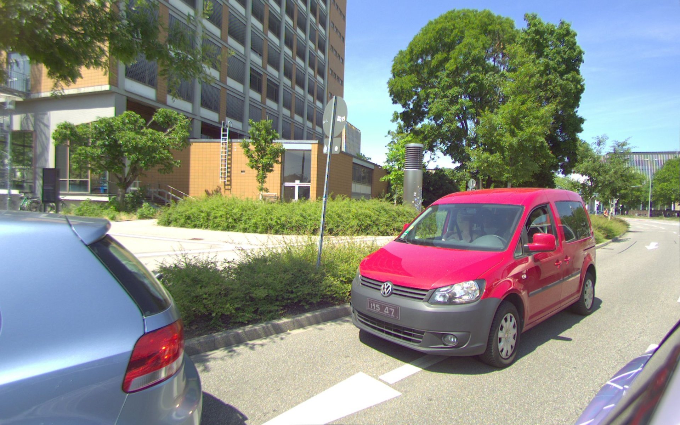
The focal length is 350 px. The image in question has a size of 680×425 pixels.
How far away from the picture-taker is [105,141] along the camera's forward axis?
19.5m

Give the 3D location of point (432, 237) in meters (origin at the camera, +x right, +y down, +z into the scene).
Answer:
(1.28, 0.36, 4.63)

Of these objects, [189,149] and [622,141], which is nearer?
[189,149]

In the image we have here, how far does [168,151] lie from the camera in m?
20.8

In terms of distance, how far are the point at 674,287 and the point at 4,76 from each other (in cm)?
1094

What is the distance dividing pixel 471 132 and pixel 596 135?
1289 cm

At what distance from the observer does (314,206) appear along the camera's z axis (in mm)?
15908

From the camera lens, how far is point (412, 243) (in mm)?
4226

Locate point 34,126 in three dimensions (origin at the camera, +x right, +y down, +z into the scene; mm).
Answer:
(-20965, -5496, 24486)

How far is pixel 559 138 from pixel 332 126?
33.5m

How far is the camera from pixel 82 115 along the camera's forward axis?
22.8 meters

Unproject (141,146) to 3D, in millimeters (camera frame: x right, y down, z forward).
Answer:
(-10600, -3231, 19194)

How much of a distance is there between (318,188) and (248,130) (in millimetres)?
7163

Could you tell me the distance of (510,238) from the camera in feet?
12.4

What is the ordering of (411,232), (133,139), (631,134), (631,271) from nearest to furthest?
1. (411,232)
2. (631,271)
3. (133,139)
4. (631,134)

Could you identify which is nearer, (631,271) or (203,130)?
(631,271)

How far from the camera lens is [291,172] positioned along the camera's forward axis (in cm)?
2472

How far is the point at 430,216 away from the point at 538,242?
1.39 meters

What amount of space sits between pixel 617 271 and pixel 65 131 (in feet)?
79.9

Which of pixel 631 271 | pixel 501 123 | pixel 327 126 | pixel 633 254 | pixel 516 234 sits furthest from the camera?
pixel 633 254

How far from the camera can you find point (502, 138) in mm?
10280

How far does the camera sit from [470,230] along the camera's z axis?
205 inches
